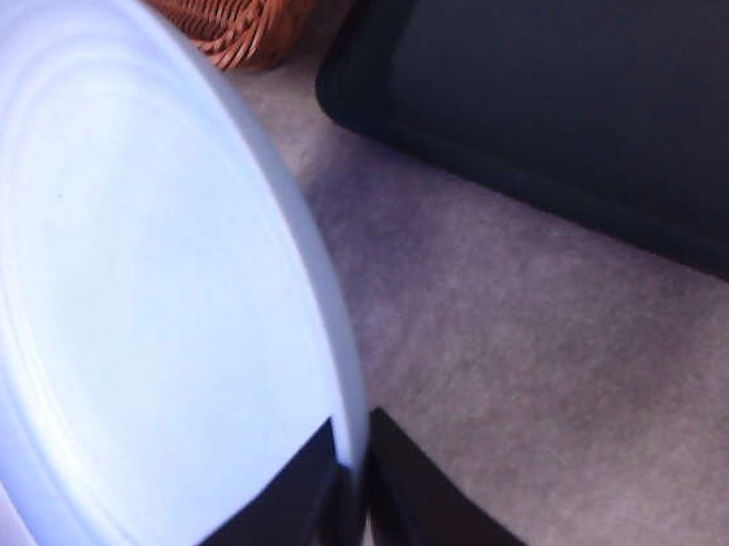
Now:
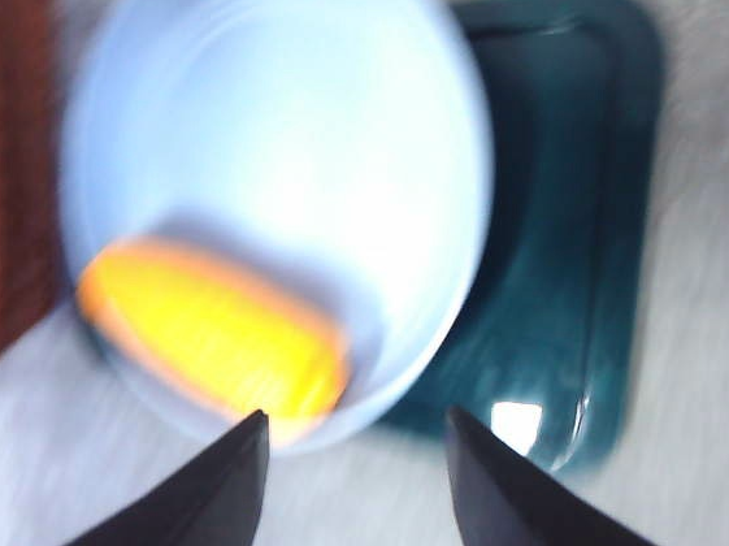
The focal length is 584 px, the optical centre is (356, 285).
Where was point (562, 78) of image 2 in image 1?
out of view
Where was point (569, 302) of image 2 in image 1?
out of view
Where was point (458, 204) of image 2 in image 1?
out of view
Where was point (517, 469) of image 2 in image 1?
on the gripper
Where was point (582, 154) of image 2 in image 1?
out of view
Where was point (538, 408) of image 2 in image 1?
out of view
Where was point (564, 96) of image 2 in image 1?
out of view
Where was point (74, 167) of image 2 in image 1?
out of view
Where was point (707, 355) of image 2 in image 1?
out of view
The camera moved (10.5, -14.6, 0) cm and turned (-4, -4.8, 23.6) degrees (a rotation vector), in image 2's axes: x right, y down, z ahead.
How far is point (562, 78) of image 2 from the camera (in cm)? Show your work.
Match in image 1: out of view, so can't triangulate
Depth by eye: about 19.1 cm
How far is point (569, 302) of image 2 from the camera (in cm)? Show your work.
Match in image 1: out of view, so can't triangulate
Depth by eye: about 19.4 cm
